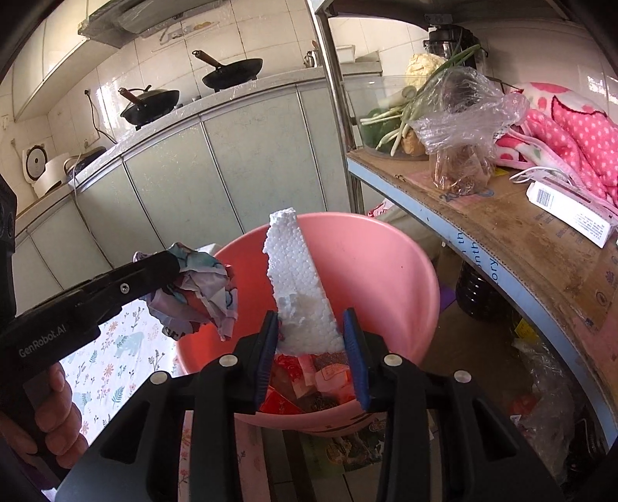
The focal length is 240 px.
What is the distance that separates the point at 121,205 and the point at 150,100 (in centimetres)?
51.1

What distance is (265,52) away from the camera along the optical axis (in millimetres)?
1032

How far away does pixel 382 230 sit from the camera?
0.755 ft

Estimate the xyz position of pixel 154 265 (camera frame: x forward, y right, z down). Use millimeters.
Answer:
(113, -87, 6)

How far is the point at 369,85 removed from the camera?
32.9cm

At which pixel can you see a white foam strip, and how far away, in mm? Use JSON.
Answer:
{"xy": [295, 282], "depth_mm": 136}

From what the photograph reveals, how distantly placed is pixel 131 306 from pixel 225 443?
34.9 centimetres

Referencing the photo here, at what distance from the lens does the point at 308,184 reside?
1.010 m

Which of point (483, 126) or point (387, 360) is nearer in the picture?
point (387, 360)

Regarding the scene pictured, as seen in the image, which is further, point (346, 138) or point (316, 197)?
point (316, 197)

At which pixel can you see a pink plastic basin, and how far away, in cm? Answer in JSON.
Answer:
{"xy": [370, 262], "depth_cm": 26.1}

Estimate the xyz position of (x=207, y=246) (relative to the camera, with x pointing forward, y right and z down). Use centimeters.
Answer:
(33.2, -15.2, -1.2)

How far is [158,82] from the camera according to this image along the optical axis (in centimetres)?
95.1

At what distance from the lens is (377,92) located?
12.90 inches

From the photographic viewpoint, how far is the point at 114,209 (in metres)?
0.813

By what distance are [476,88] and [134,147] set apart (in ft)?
3.655

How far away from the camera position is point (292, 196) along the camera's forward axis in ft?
3.359

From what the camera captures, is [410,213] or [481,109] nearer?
[481,109]

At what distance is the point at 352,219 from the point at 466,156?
18.4 centimetres
